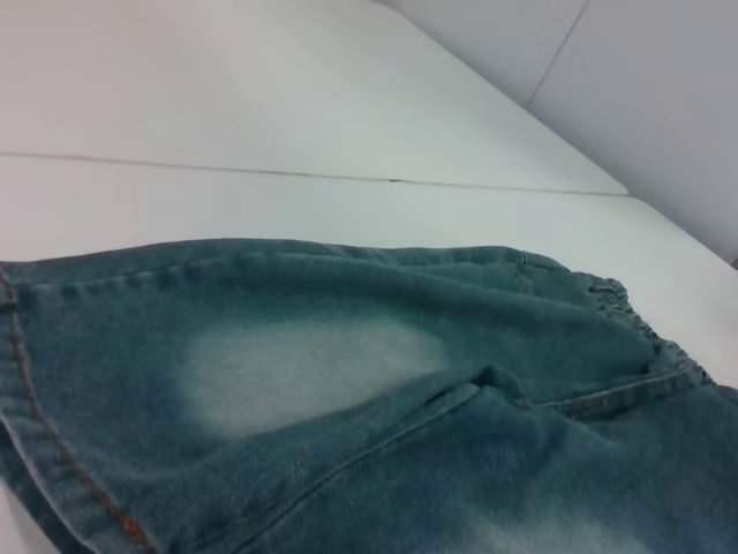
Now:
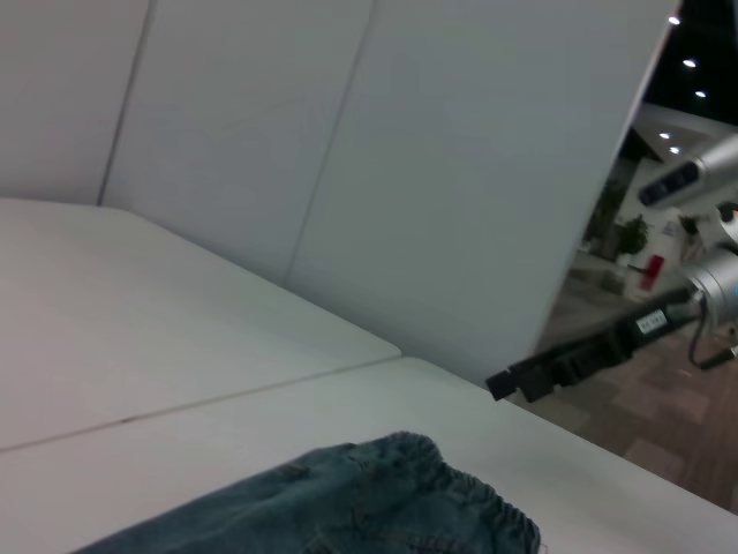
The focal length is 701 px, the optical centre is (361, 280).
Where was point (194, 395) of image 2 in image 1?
[444, 176]
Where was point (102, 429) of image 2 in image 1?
[376, 181]
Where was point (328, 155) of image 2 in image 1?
out of view
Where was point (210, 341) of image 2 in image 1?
[458, 139]
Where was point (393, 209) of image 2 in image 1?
[661, 48]
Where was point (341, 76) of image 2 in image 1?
out of view
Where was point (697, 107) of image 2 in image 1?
out of view
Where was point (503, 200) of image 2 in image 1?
out of view
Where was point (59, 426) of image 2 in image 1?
[346, 170]
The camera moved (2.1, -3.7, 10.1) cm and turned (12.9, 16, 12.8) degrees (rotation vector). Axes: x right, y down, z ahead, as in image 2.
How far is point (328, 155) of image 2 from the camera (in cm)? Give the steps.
Match in image 1: out of view, so can't triangulate
Depth by eye ≈ 104.1 cm
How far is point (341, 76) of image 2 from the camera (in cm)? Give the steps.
Match in image 1: out of view, so can't triangulate
Depth by eye ≈ 102.7 cm
